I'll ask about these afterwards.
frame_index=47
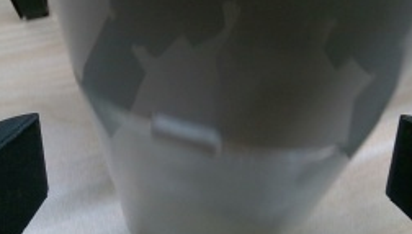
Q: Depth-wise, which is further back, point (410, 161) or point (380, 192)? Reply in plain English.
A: Comparing point (380, 192) and point (410, 161), the more distant object is point (380, 192).
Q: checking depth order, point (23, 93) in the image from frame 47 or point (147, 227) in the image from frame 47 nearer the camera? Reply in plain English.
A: Looking at point (23, 93) in the image from frame 47 and point (147, 227) in the image from frame 47, what sits nearer the lens is point (147, 227) in the image from frame 47.
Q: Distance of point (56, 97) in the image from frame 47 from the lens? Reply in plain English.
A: The distance between the lens and point (56, 97) in the image from frame 47 is 19.2 cm.
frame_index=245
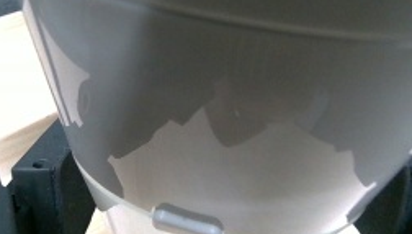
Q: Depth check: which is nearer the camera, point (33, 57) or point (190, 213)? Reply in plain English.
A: Between point (33, 57) and point (190, 213), the lens is nearest to point (190, 213).
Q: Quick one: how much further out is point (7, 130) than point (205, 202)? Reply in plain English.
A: The depth gap between point (205, 202) and the farther point (7, 130) is 27.7 cm.
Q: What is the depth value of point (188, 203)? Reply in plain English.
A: The range from the camera to point (188, 203) is 6.5 cm.
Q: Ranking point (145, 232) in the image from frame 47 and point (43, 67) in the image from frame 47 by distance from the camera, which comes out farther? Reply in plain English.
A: Of point (145, 232) in the image from frame 47 and point (43, 67) in the image from frame 47, the one sitting further away is point (43, 67) in the image from frame 47.
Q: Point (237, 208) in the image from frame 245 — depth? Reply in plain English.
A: From the lens, point (237, 208) in the image from frame 245 is about 6.4 cm away.
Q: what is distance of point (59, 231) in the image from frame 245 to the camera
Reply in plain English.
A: Point (59, 231) in the image from frame 245 has a depth from the camera of 7.4 cm.
